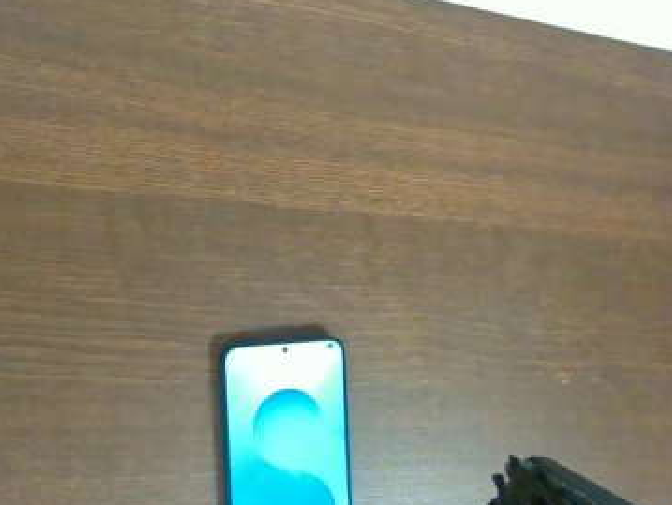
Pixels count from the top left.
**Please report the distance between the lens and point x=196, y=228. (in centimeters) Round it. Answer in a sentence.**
The camera is separated from point x=196, y=228 by 34cm.

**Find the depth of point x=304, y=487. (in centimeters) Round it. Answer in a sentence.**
The camera is separated from point x=304, y=487 by 35cm.

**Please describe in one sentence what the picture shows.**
A smartphone with a lit blue screen lies on a brown wooden surface, with part of a black object visible at the lower right and a white area at the upper right corner.

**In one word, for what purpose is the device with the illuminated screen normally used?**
Communication

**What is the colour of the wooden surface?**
Brown

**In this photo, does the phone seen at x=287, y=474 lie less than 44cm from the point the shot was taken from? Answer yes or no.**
Yes

